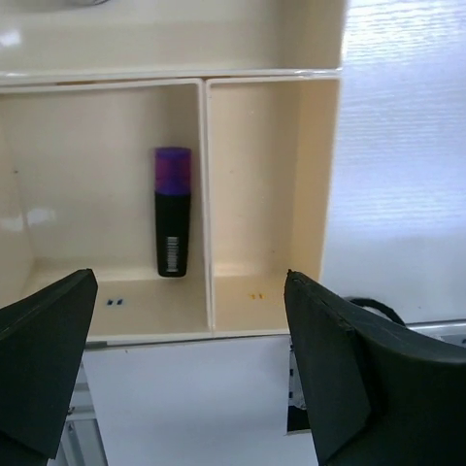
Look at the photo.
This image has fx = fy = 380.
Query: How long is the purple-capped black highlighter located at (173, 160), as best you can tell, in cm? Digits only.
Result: 10.2
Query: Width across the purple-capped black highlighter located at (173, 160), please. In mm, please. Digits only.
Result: 26
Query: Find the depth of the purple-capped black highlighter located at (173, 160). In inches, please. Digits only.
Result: 10.8
